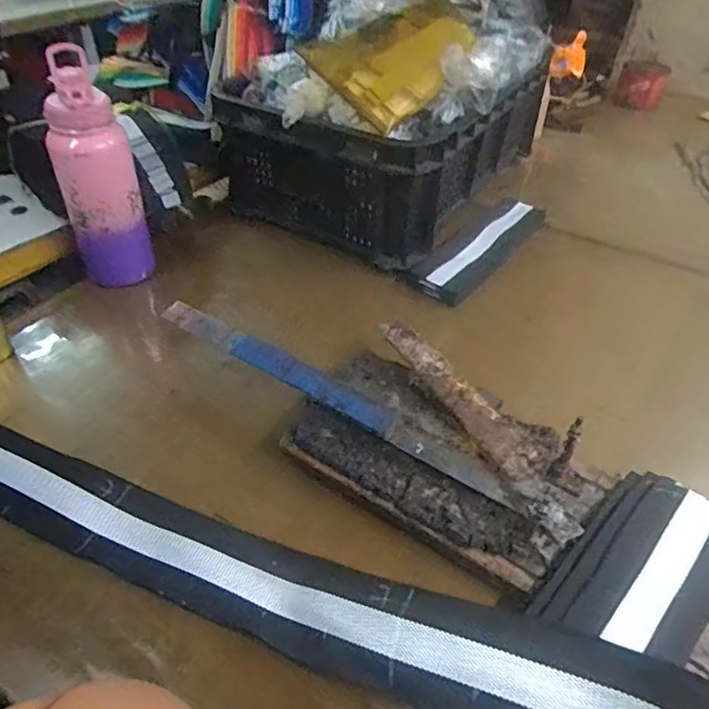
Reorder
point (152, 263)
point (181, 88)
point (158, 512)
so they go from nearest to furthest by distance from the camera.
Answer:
point (158, 512) → point (152, 263) → point (181, 88)

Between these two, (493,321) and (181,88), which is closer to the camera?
(493,321)

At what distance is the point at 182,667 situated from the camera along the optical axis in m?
0.42

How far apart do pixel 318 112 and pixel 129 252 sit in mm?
319

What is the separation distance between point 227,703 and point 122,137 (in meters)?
0.63

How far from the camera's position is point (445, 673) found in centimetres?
37.7

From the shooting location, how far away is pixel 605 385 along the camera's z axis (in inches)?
26.58

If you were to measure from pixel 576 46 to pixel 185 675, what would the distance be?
4.895ft

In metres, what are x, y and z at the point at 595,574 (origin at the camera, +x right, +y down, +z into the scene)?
(0.184, 0.168, 0.435)

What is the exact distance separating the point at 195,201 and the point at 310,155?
19.5 centimetres

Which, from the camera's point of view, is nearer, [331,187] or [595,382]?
[595,382]

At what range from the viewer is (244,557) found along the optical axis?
0.48 m

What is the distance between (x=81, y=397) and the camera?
0.74 metres

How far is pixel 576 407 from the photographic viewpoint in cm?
64.2

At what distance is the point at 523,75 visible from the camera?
0.95 meters

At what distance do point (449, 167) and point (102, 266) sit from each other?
19.25 inches

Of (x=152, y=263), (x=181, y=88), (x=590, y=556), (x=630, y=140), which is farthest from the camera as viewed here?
(x=630, y=140)

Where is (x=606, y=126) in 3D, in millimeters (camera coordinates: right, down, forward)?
(591, -536, 1342)

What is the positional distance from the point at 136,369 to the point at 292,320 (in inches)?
8.48

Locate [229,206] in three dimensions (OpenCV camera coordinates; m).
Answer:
(-0.202, -0.238, 0.919)

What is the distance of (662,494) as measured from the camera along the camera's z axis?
494 mm

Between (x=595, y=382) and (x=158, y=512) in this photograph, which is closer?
(x=158, y=512)

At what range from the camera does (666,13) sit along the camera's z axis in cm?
149.8
